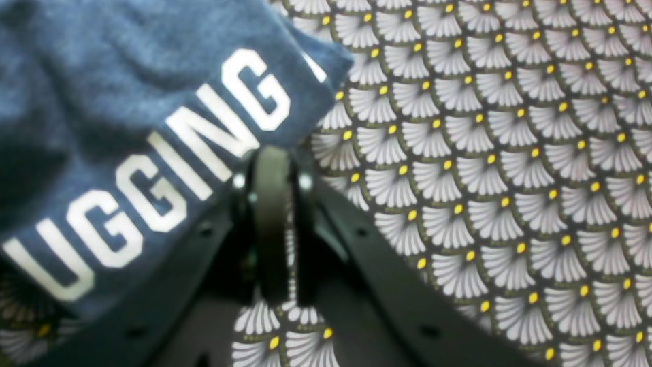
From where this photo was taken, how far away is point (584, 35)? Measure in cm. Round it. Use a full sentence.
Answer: The distance from the camera to point (584, 35) is 28 cm.
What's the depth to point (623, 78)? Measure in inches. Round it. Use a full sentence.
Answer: Relative to the camera, point (623, 78) sits at a depth of 11 in.
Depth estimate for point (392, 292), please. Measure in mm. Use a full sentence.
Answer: In camera coordinates, point (392, 292) has a depth of 66 mm.
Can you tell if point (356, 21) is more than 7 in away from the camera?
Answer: Yep.
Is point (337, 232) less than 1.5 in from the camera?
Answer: Nope.
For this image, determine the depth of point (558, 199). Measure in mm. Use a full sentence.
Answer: The camera sees point (558, 199) at a depth of 231 mm.
